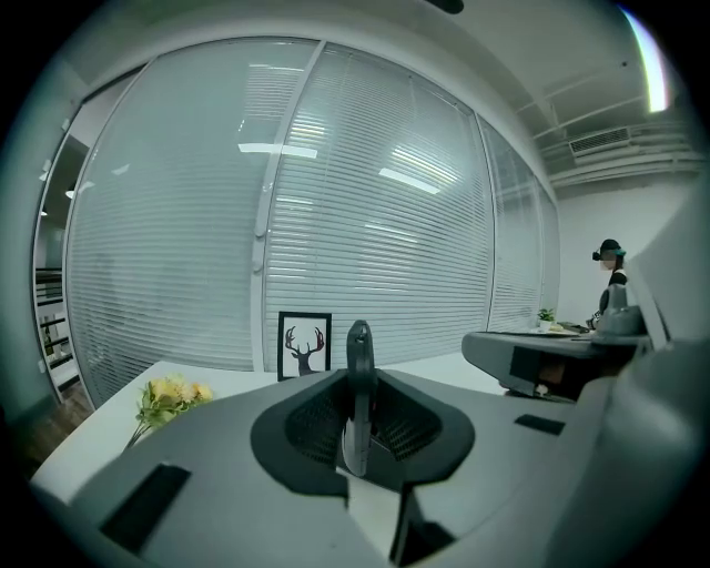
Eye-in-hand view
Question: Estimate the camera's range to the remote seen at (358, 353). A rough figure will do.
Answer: That's 94 mm.

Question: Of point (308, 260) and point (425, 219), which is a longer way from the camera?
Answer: Probably point (425, 219).

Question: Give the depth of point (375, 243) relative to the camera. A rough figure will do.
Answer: About 567 mm.

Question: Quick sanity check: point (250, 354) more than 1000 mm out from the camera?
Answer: no

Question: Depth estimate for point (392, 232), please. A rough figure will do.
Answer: 587 mm, roughly.

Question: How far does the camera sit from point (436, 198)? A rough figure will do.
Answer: Depth: 652 mm.

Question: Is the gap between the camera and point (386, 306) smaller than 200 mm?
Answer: no

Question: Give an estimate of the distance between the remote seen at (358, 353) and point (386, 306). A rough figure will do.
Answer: Just about 512 mm.

